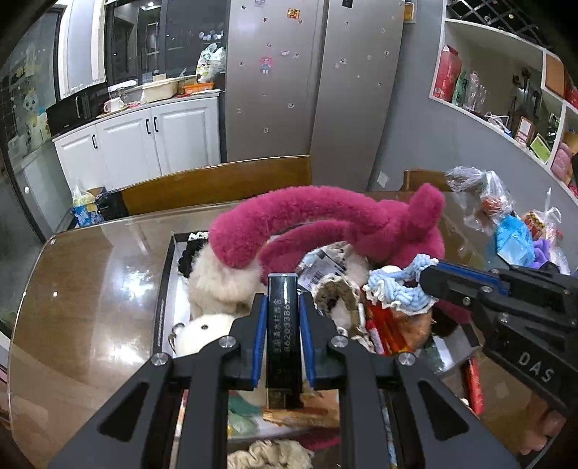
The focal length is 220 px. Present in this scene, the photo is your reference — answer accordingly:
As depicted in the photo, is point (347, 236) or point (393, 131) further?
point (393, 131)

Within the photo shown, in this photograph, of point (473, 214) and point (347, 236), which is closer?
point (347, 236)

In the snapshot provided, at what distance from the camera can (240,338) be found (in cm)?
8.5

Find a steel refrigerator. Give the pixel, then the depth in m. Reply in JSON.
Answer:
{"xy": [314, 79], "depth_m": 0.852}

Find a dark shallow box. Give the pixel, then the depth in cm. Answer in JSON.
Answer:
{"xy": [164, 299], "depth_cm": 18.8}

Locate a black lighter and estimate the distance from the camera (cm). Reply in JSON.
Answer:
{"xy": [284, 325], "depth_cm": 10.9}

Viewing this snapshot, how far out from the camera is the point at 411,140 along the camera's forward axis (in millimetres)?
988

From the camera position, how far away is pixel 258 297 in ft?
0.381

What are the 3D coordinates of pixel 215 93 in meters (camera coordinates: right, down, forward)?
(-0.420, -0.924, 1.117)

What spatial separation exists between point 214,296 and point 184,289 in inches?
3.53

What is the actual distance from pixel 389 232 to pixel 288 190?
89 mm

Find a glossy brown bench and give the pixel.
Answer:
(87,289)

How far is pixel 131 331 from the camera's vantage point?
18.5cm

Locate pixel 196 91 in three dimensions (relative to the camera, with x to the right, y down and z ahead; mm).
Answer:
(-579, -1004, 1148)

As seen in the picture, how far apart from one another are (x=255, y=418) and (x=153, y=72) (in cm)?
205.0

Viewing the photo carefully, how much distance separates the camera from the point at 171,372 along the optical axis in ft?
0.204

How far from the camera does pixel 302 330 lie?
0.097 m

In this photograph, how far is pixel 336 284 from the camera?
0.187 metres

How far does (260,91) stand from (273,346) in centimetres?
105.5

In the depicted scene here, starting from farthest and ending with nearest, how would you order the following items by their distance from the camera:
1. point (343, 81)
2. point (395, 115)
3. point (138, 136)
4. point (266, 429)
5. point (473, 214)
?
point (138, 136) → point (395, 115) → point (343, 81) → point (473, 214) → point (266, 429)

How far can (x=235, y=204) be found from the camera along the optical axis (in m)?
0.350
